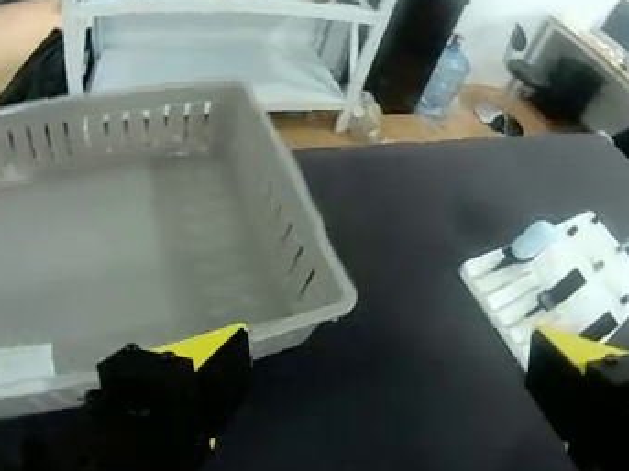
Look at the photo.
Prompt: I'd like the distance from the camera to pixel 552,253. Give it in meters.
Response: I'd say 0.392 m.

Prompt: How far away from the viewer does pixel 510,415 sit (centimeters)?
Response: Close to 26.4 cm.

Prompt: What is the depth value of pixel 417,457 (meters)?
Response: It's 0.236 m away.

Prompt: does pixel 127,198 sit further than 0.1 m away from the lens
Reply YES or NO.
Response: YES.

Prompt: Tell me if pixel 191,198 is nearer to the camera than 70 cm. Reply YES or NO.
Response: YES.

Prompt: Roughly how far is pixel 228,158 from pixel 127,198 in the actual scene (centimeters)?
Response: The distance is about 10.8 cm.

